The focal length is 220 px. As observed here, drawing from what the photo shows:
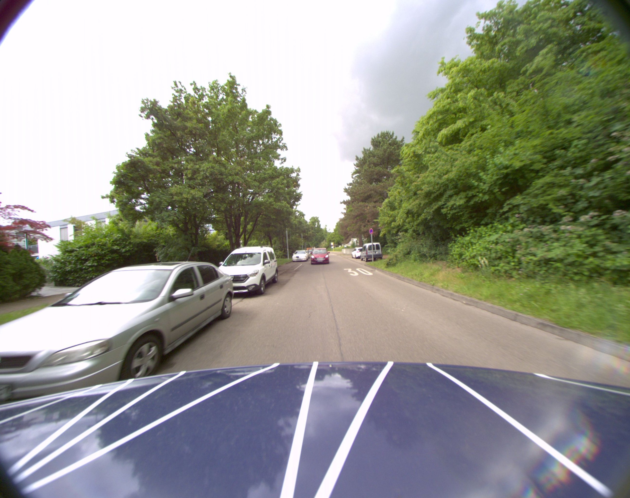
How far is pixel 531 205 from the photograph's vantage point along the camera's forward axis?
17.7 feet

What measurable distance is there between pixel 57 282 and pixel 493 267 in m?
19.8

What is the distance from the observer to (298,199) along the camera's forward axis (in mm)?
16258

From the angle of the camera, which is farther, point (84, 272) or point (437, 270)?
point (84, 272)

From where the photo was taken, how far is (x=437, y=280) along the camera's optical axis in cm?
836

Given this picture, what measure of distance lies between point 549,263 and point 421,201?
18.5 ft

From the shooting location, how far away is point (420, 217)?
11.0 metres

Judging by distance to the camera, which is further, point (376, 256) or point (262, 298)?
point (376, 256)

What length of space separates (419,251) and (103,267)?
52.1 ft

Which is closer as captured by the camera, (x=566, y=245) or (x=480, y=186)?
(x=566, y=245)

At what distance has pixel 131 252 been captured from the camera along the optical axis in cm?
1300

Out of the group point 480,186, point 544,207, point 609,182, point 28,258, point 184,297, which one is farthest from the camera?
point 28,258

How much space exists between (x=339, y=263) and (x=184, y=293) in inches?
753

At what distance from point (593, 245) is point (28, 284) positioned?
16.8 meters

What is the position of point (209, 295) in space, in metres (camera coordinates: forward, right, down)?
(4.42, -2.13, 0.88)

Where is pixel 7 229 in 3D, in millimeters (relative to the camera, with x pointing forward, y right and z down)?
(8715, -12179, -846)

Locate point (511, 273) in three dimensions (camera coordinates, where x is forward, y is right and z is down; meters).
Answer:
(5.93, 5.23, 0.58)

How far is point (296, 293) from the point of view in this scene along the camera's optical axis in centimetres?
856

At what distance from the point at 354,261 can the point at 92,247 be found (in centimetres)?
2053

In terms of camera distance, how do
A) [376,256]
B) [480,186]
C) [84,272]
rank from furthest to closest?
[376,256] → [84,272] → [480,186]

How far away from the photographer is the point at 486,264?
22.3 ft

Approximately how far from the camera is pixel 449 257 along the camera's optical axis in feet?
32.0

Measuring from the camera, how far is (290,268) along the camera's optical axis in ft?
65.7
